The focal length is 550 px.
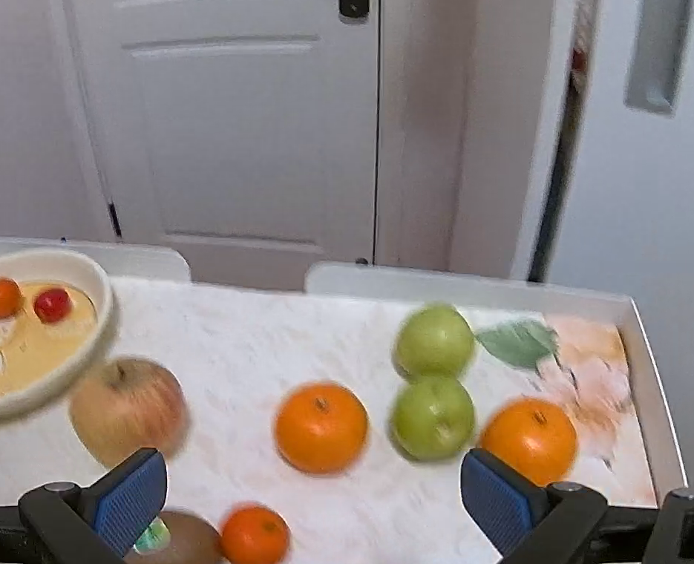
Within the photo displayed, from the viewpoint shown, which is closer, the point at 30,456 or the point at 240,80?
the point at 30,456

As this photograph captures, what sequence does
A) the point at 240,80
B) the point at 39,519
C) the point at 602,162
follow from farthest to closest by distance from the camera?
the point at 240,80 > the point at 602,162 > the point at 39,519

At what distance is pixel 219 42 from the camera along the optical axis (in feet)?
3.90

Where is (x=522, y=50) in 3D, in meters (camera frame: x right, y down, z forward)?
(0.173, -0.227, 0.489)

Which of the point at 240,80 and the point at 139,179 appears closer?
the point at 240,80

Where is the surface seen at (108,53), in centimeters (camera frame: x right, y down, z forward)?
(-58.8, -59.0, 122.6)

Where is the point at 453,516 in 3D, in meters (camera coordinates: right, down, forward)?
(0.066, 0.140, 0.308)

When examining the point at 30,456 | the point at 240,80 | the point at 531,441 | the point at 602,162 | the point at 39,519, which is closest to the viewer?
the point at 39,519

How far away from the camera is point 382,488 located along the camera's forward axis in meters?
0.32

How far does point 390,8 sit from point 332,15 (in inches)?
5.11

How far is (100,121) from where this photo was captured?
52.98 inches

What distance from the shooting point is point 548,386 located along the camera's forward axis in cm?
39.3

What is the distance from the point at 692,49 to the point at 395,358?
35.3 centimetres

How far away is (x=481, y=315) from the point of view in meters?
0.44

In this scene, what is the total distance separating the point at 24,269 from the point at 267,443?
305 mm

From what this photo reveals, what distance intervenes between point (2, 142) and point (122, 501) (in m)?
1.28

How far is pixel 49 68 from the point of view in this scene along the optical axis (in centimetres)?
120.4

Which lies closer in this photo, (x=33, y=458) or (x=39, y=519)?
(x=39, y=519)

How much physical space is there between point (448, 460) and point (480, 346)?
0.371 feet

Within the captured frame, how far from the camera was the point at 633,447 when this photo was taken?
342 millimetres

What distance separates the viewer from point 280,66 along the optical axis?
121.1 cm

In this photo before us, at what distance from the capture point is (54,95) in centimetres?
124.6

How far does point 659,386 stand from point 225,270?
1400 mm
